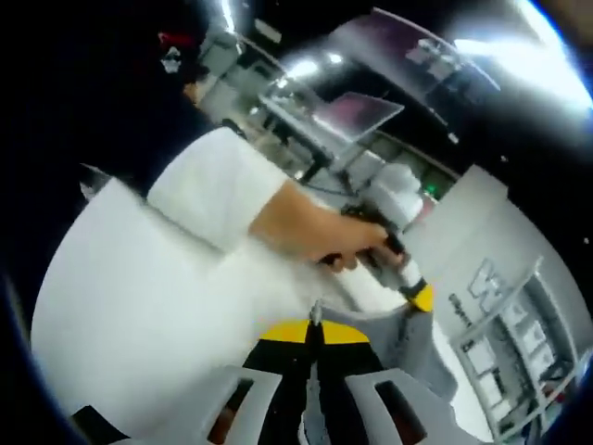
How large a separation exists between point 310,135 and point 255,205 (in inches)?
14.91

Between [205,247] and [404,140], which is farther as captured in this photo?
[404,140]

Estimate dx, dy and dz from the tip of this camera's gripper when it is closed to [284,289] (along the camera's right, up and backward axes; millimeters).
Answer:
(-35, -2, -56)

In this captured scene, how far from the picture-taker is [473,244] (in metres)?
1.928

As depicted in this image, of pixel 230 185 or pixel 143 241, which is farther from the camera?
pixel 230 185

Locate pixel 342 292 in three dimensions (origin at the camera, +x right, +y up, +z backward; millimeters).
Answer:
(47, -88, -269)

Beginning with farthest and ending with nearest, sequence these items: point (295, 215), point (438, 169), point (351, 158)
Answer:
1. point (351, 158)
2. point (438, 169)
3. point (295, 215)

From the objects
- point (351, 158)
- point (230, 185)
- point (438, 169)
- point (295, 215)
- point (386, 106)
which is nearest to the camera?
point (230, 185)

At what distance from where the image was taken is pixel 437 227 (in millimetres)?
2236

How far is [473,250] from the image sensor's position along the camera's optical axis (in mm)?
1916

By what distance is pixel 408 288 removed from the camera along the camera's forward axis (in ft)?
0.688

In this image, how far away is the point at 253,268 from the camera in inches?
6.77

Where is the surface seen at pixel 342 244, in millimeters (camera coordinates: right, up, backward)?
(35, -15, -204)

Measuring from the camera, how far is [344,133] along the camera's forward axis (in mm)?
501

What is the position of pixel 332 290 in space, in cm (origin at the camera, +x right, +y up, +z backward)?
(3.0, -8.0, -25.1)

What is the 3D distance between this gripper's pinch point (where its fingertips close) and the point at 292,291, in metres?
0.069

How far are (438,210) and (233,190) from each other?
284.2 centimetres

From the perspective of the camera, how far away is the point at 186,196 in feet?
0.406

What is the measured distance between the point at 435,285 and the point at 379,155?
3.351m

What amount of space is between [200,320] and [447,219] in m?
2.833

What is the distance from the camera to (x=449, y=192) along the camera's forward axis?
2.247m

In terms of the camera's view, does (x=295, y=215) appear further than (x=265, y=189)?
Yes

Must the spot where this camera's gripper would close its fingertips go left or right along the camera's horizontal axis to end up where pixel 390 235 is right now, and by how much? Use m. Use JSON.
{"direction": "right", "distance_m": 0.077}

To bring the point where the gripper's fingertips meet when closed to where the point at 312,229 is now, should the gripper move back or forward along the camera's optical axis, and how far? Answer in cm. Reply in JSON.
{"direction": "forward", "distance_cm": 6.7}

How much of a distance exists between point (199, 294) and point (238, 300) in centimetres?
3.1

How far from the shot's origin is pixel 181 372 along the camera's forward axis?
64 mm

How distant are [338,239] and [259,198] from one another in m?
0.094
